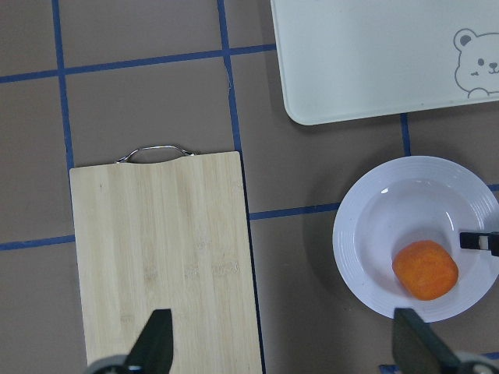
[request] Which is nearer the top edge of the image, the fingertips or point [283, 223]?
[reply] point [283, 223]
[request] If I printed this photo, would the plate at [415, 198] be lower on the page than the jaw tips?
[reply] no
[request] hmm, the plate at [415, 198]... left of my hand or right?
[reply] right
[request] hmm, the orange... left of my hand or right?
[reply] right
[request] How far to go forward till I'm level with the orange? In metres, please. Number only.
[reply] 0.286
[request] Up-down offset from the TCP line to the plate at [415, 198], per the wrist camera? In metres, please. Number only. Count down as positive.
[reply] -0.005
